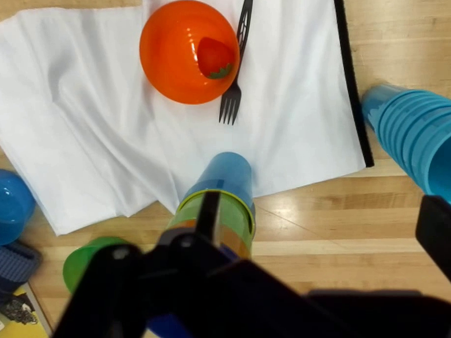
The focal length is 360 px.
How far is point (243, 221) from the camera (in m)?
0.361
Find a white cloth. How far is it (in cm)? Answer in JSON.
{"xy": [110, 147], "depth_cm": 50.0}
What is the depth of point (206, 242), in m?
0.114
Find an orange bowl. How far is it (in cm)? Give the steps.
Pixel: (186, 20)
Edges: (139, 52), (239, 52)
Span in pixels = 239 − 139 = 100 px
True span ≈ 11.8 cm
Distance from the camera = focal length × true span ÷ span in pixels = 360 × 11.8 ÷ 100 = 42.5 cm
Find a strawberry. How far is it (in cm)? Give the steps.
Pixel: (214, 55)
Edges: (208, 77), (220, 41)
Span in pixels = √((220 − 208)² + (77 − 41)²) = 38 px
True span ≈ 4.5 cm
Distance from the camera = focal length × true span ÷ span in pixels = 360 × 4.5 ÷ 38 = 42.6 cm
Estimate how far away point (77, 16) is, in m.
0.453
